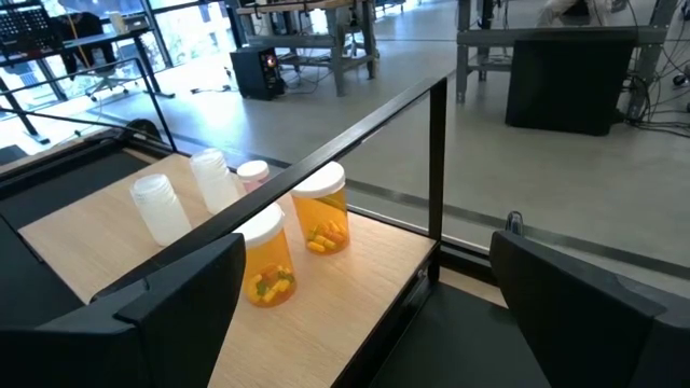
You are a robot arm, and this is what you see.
Prompt: From the camera's viewpoint, is the point at 625,109 closer in than the point at 507,294? Return a boolean.
Response: false

Prompt: Could you estimate how far the point at 107,88 is from the camera, in m? Just the number.
Response: 3.69

Prompt: what is distance of the point at 169,42 to the camera
[m] Just the number.
Response: 3.88

Prompt: Need the camera-distance difference: the point at 198,37 minus the point at 458,110. [m] Just the number.
Response: 1.17

Prompt: Find the distance between the point at 92,182 and the camera. [m] Just the number.
Response: 0.61

Prompt: Distance, the point at 625,109 to the point at 169,42, in m? Just the number.
Response: 4.37

Prompt: How far apart, point to point, are the point at 107,88 and the point at 458,110, in m? Just the number.
Response: 3.59

Prompt: Report the point-to-point distance between the point at 198,37 and the point at 92,182. [m] Just the number.
Response: 4.12

